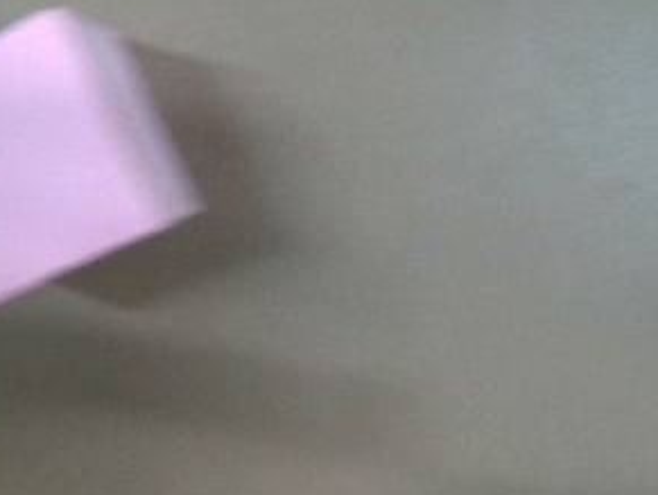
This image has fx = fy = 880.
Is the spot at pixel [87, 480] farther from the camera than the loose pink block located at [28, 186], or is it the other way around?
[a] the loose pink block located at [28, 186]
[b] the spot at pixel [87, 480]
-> [b] the spot at pixel [87, 480]
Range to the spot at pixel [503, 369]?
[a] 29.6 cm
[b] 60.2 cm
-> [a] 29.6 cm
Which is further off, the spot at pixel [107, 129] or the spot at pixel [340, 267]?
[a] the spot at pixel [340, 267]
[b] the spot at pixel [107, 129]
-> [a] the spot at pixel [340, 267]
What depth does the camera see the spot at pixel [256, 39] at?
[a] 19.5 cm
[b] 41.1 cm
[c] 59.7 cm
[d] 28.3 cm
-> [d] 28.3 cm
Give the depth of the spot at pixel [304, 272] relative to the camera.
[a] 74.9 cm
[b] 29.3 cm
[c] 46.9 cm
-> [b] 29.3 cm
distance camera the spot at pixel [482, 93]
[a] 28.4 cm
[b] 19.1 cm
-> [a] 28.4 cm
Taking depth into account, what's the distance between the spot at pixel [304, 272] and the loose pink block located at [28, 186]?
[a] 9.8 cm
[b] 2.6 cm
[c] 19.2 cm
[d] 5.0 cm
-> [a] 9.8 cm
